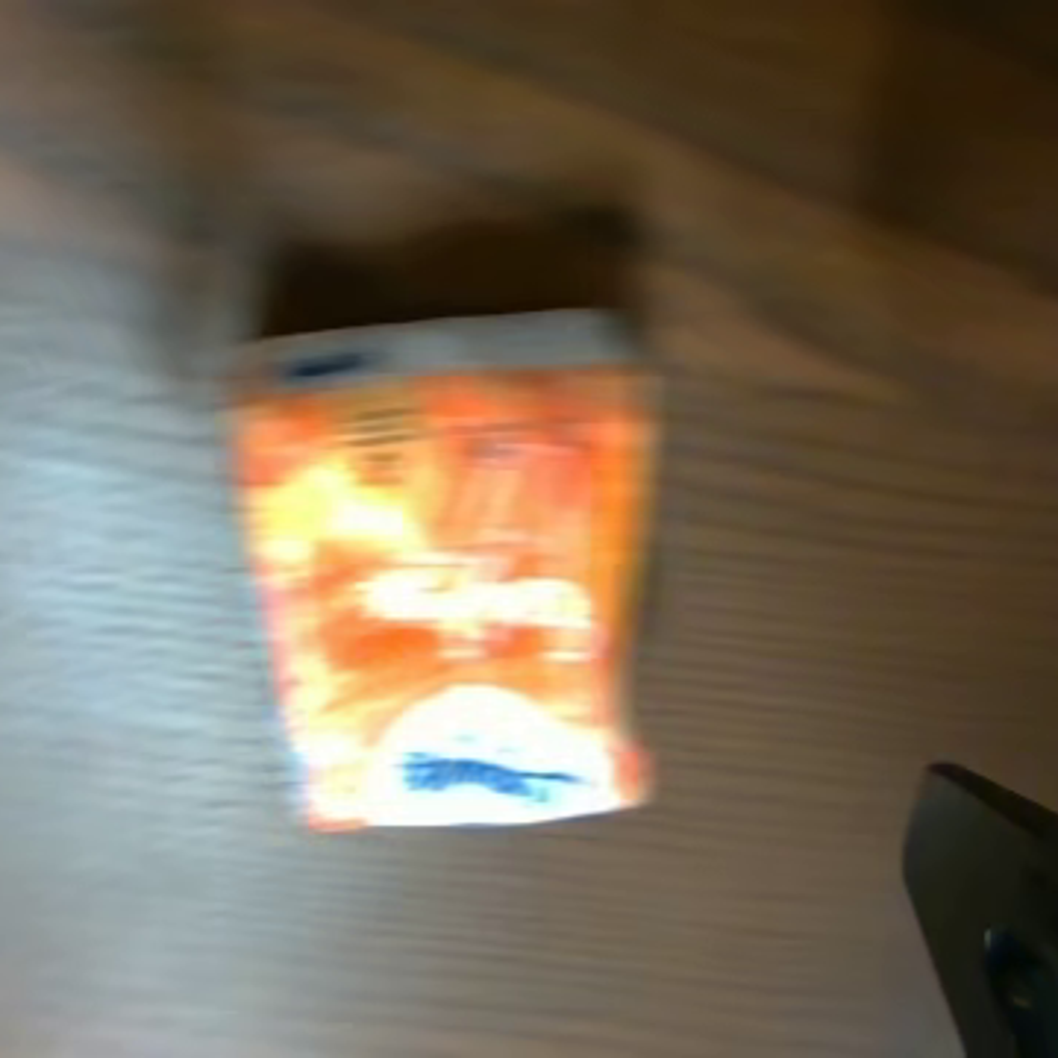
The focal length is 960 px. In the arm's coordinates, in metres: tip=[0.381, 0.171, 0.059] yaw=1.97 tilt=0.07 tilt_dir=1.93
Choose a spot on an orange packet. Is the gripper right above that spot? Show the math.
Orange packet: at (451, 436)
Going straight down, the gripper lands at: (374, 654)
Error right in the picture: about 0.009 m
Error up in the picture: about 0.032 m
Picture right, in the arm's axes = (cos(yaw), sin(yaw)) = (cos(1.97), sin(1.97)) = (-0.389, 0.921)
Picture up, in the arm's axes = (-sin(yaw), cos(yaw)) = (-0.921, -0.389)
Move = error right * picture right + error up * picture up = 0.009 * (-0.389, 0.921) + 0.032 * (-0.921, -0.389) = (-0.033, -0.004) m
New position = tip + move = (0.381, 0.171) + (-0.033, -0.004) = (0.348, 0.167) m
Distance to move = sqrt((-0.033)^2 + (-0.004)^2) = 0.033 m
Lined up (within 0.02 m)? 0.033 >= 0.02, so no
